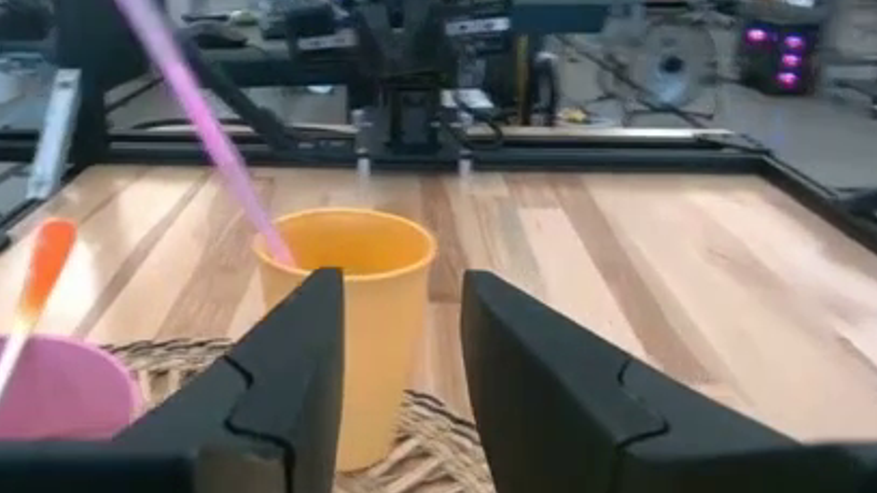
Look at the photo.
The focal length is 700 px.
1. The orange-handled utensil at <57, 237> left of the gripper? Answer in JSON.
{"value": true}
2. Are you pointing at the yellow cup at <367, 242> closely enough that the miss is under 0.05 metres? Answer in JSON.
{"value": false}
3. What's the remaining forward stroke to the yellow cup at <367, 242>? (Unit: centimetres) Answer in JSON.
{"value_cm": 21.1}
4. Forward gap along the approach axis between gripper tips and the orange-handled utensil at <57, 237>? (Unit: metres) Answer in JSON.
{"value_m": 0.200}
